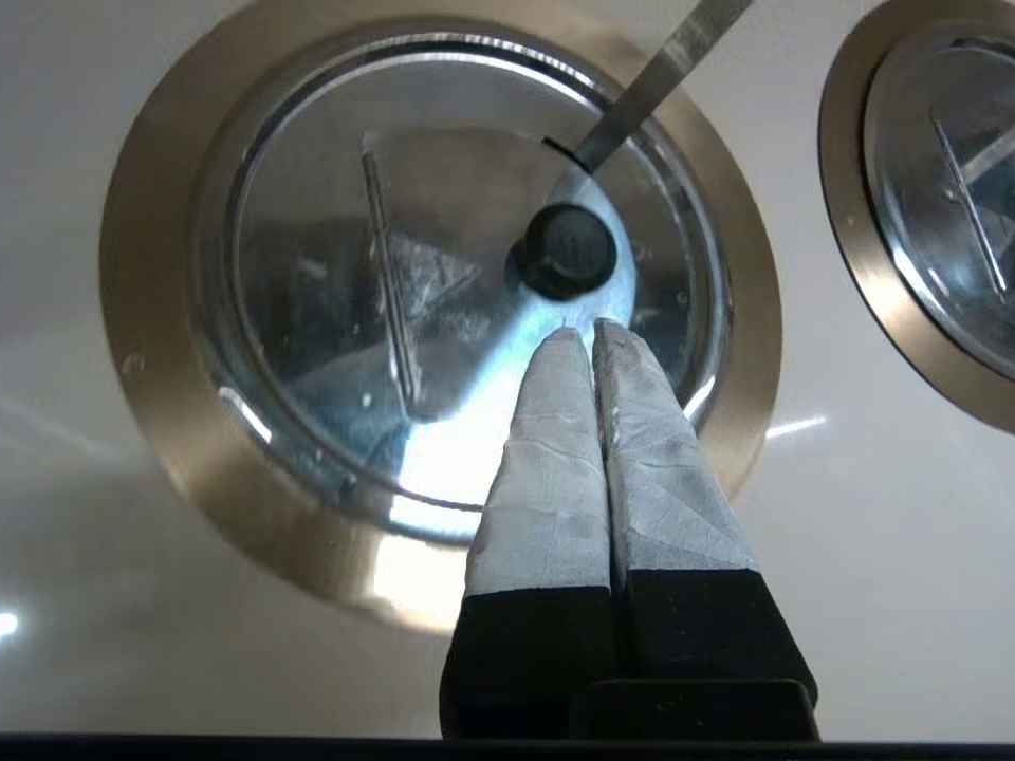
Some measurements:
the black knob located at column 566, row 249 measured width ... 4.5 centimetres
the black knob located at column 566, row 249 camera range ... 32.1 centimetres
